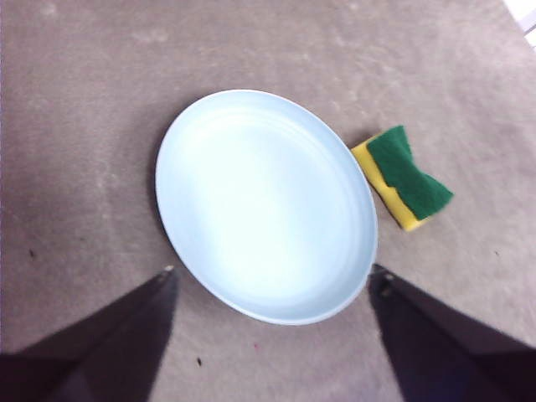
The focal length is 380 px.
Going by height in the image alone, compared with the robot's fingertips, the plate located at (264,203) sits higher.
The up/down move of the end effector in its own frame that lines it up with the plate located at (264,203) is 4 cm down.
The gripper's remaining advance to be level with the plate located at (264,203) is 19 cm.
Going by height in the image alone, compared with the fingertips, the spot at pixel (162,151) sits higher.
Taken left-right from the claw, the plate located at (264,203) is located 1 cm to the left.
